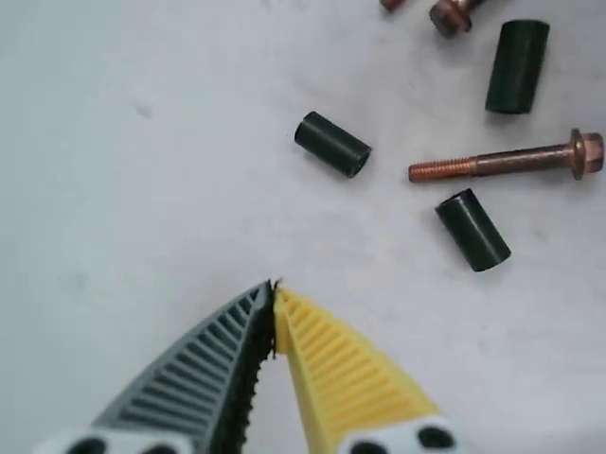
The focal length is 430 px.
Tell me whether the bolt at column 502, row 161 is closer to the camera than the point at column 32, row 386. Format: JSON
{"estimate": true}
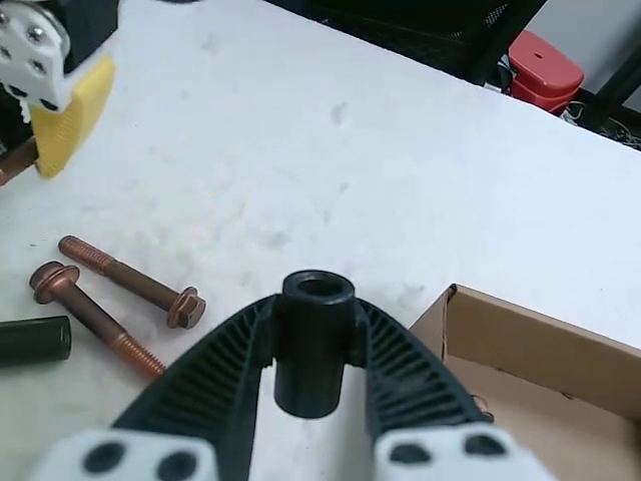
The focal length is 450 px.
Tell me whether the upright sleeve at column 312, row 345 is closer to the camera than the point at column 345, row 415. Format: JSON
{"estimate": true}
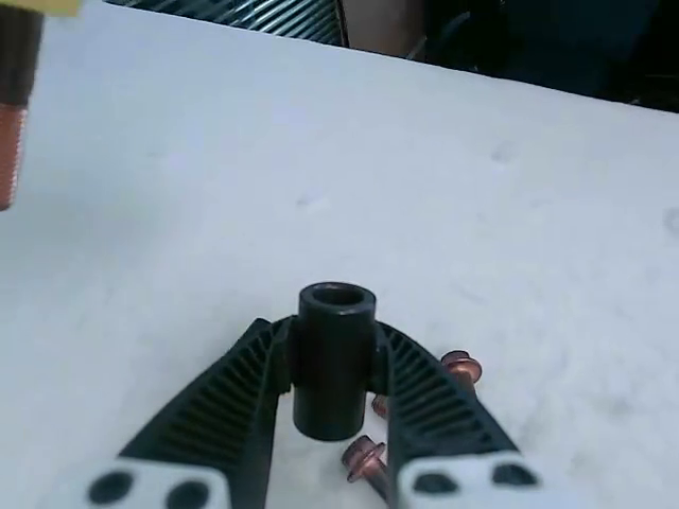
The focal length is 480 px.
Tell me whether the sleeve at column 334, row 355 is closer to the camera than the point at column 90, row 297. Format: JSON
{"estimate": true}
